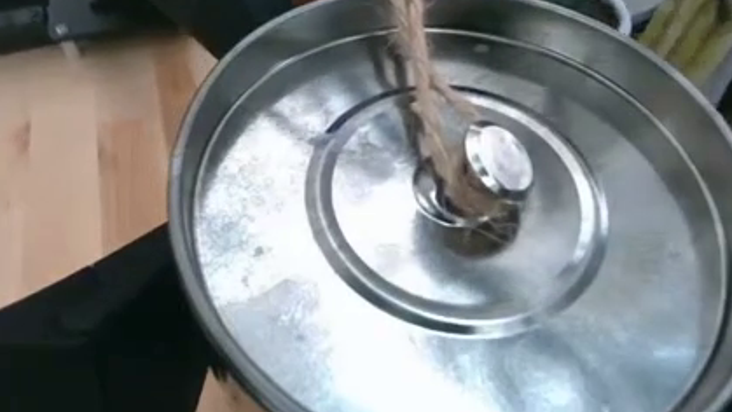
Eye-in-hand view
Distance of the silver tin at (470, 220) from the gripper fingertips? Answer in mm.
I estimate 38 millimeters.
